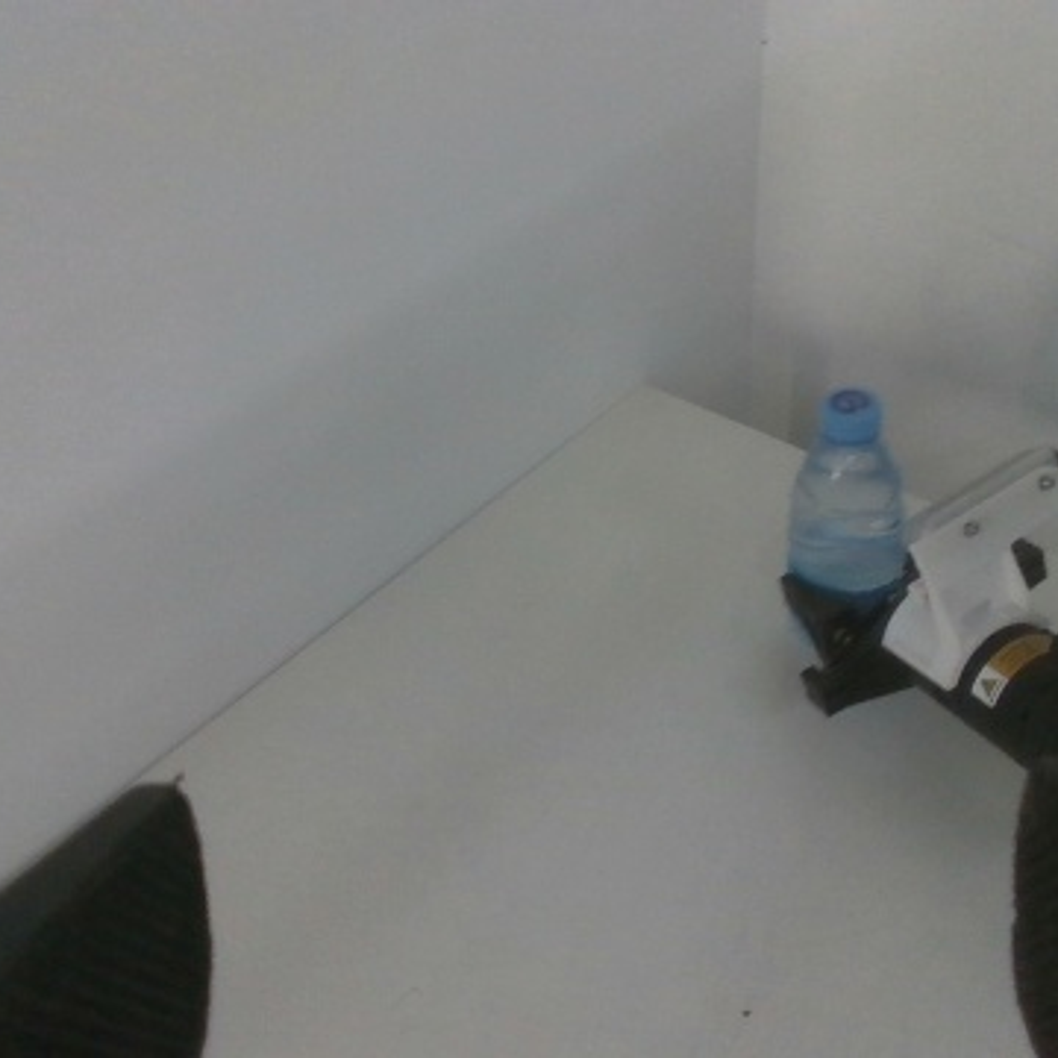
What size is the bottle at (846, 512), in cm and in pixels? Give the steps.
Actual size ≈ 11.9 cm
Endpoints: (846, 389), (846, 601)
Apparent size = 601 − 389 = 212 px
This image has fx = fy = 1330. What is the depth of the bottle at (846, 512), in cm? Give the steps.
Distance from the camera = focal length × actual size ÷ apparent size = 1330 × 11.9 ÷ 212 = 74.7 cm
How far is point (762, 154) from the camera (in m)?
0.988
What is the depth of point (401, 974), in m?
0.642
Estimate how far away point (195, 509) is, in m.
0.692
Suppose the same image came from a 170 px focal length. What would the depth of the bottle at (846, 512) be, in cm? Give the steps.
Distance from the camera = focal length × actual size ÷ apparent size = 170 × 11.9 ÷ 212 = 9.5 cm
